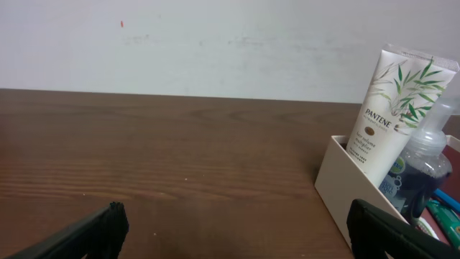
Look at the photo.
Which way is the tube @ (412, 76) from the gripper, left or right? right
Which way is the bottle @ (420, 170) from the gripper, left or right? right
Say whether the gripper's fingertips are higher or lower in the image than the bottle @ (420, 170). lower
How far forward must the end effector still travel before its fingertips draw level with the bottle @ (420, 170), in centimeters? 14.3cm
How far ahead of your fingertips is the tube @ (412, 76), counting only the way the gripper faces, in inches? 5.9in
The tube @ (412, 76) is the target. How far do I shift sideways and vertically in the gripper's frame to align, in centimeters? right: 17.3cm, then up: 2.1cm
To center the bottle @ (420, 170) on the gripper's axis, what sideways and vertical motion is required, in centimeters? right: 21.2cm, then down: 8.3cm
